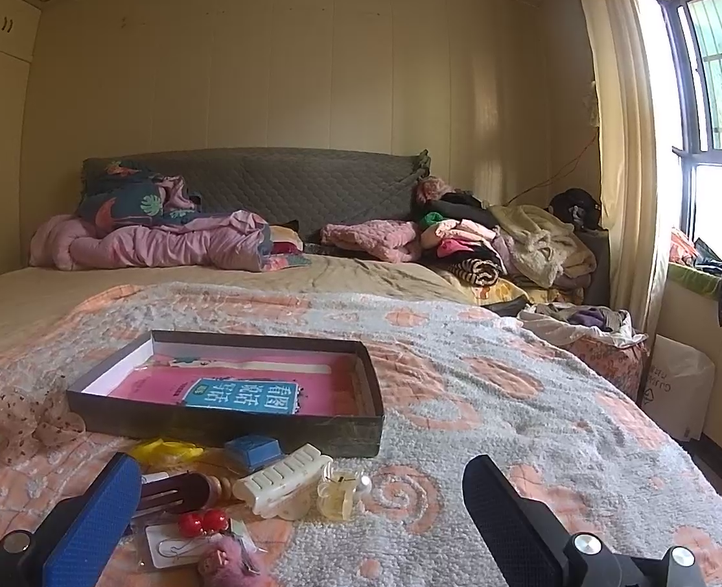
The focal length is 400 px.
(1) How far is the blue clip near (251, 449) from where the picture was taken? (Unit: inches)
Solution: 10.6 in
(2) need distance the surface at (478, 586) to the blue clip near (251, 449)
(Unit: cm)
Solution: 19.0 cm
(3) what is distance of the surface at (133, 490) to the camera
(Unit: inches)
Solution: 3.5 in
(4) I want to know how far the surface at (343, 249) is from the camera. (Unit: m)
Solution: 2.035 m
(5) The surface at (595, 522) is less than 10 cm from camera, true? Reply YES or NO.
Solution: NO
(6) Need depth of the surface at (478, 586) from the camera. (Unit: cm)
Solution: 19.3 cm
